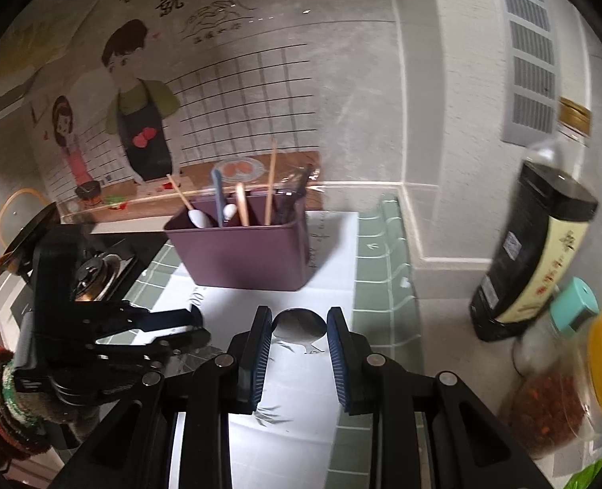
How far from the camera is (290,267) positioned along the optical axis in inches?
11.70

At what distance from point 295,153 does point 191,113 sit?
22.3 cm

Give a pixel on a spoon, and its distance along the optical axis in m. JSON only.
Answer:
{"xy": [299, 328], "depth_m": 0.133}

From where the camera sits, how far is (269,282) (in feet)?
1.05

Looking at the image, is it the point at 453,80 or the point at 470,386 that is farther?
the point at 470,386

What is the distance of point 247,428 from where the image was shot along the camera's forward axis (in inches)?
7.40

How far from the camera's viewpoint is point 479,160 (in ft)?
0.57

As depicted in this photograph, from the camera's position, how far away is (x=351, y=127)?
1.203 ft

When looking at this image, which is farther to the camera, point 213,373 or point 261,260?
point 261,260

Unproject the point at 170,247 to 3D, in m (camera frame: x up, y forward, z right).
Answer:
(-0.005, 0.438, -0.259)

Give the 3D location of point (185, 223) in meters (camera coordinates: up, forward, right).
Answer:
(0.032, 0.335, -0.171)

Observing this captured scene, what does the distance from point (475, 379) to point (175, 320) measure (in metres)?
0.32

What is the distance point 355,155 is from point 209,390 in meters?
0.41

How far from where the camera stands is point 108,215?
0.62m

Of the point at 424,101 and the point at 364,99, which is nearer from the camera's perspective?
the point at 424,101

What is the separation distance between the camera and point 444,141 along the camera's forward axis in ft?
0.58

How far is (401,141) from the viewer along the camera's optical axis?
0.36 metres

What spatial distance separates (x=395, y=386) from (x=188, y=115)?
1.675ft
